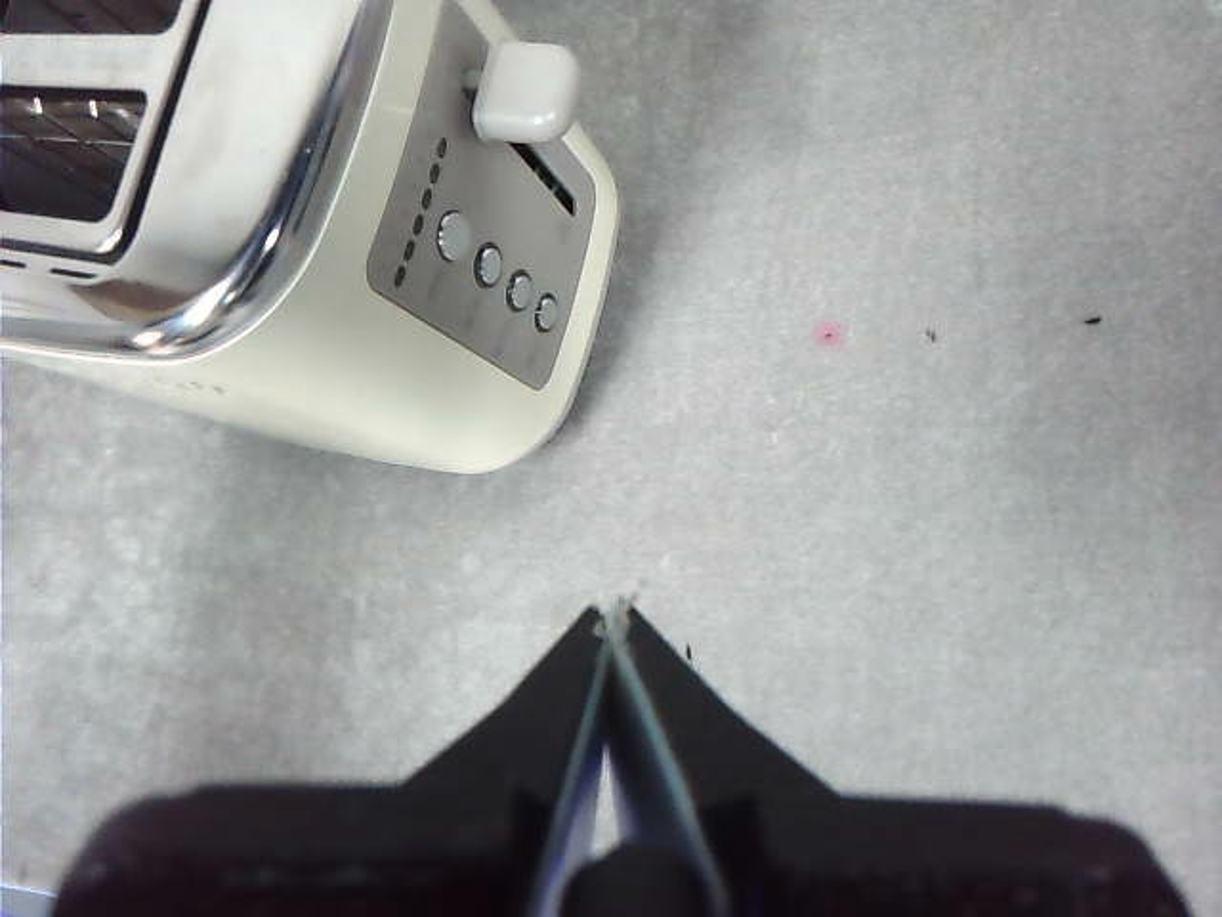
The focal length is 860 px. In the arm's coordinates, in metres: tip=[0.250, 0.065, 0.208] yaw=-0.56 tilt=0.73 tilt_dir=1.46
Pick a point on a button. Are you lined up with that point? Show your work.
Button: at (453, 237)
Going straight down, the gripper lands at: (818, 667)
Offset right in the image ≈ -0.079 m
Offset up in the image ≈ 0.117 m
Image right, in the arm's axes = (cos(yaw), sin(yaw)) = (cos(-0.56), sin(-0.56)) = (0.847, -0.531)
Image up, in the arm's axes = (-sin(yaw), cos(yaw)) = (0.531, 0.847)
Move = offset right · image right + offset up · image up = -0.079 · (0.847, -0.531) + 0.117 · (0.531, 0.847) = (-0.005, 0.141) m
New position = tip + move = (0.250, 0.065) + (-0.005, 0.141) = (0.245, 0.206) m
Length of the move = √((-0.005)² + 0.141²) = 0.141 m
Lined up (within 0.02 m)? 0.141 ≥ 0.02, so no
